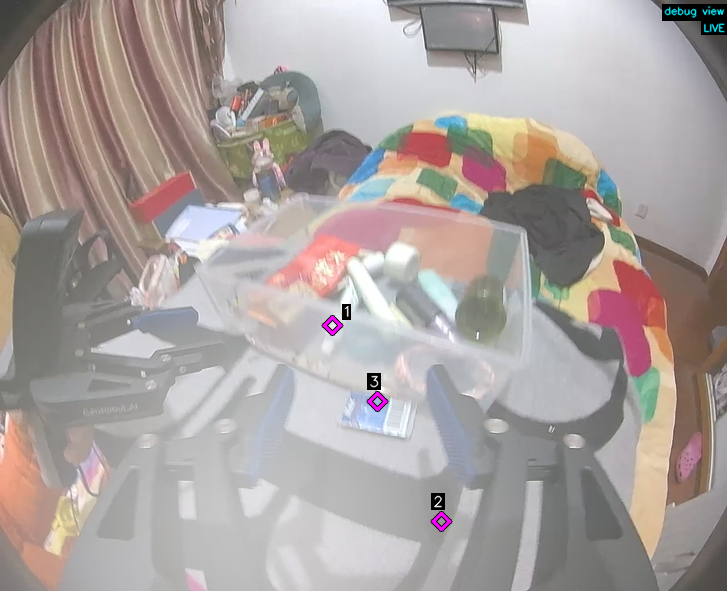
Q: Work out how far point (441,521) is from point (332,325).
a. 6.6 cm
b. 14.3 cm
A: b
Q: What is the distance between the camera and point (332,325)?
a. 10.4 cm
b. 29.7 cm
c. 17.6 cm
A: c
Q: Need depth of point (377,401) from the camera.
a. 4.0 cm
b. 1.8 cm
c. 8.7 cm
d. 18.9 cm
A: d
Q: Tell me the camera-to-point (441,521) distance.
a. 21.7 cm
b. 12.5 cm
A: b
